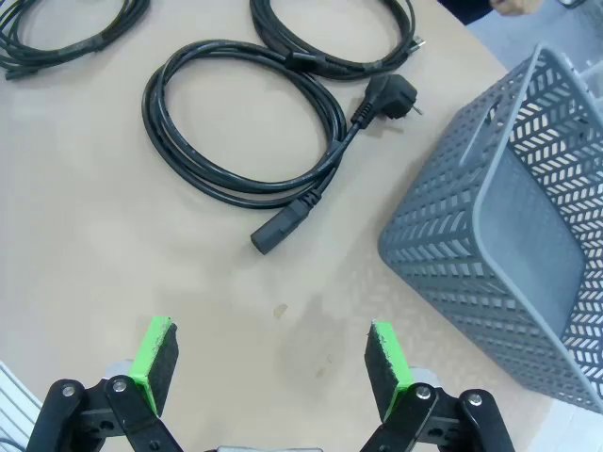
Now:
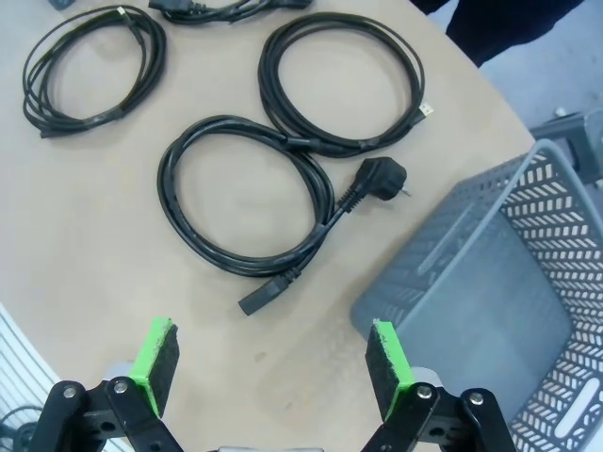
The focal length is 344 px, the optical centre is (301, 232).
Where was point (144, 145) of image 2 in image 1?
[127, 73]
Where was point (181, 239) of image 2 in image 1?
[172, 170]
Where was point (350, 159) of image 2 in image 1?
[354, 81]
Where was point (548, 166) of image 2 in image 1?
[549, 71]
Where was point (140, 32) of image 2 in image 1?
out of view
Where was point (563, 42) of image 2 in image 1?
[507, 32]
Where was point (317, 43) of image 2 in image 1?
out of view
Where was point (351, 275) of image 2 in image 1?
[373, 201]
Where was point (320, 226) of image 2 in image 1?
[336, 143]
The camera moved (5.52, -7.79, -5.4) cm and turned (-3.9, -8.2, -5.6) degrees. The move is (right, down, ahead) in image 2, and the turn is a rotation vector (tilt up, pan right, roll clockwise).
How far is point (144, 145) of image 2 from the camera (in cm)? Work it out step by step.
Same point in image 1: (127, 73)
Lens distortion: too large to triangulate
Estimated depth ≈ 30.3 cm
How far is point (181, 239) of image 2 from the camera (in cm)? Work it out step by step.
Same point in image 1: (172, 170)
Lens distortion: too large to triangulate
Estimated depth ≈ 30.6 cm
